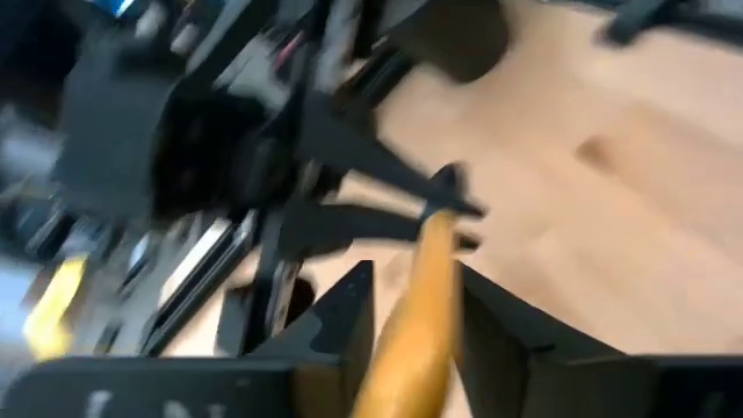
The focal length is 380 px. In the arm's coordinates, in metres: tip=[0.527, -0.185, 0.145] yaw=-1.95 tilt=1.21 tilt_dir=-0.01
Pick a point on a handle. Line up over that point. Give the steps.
Handle: pixel (424, 314)
Spot straight below the gripper: (583, 381)
Gap right in the image ≈ 0.014 m (measured in the arm's xy plane; from this camera angle, the point appears left of the landing spot)
Gap up in the image ≈ -0.021 m (measured in the arm's xy plane; from this camera angle, the point appears above the landing spot)
Image right, in the arm's axes = (cos(yaw), sin(yaw)) = (cos(-1.95), sin(-1.95)) = (-0.370, -0.929)
Image up, in the arm's axes = (-sin(yaw), cos(yaw)) = (0.929, -0.370)
Move = gap right · image right + gap up · image up = 0.014 · (-0.370, -0.929) + (-0.021) · (0.929, -0.370) = (-0.025, -0.005) m
Target = tip + move = (0.527, -0.185) + (-0.025, -0.005) = (0.502, -0.190) m
Length of the move = √((-0.025)² + (-0.005)²) = 0.025 m
Lined up before the move (within 0.02 m)? 0.025 ≥ 0.02, so no
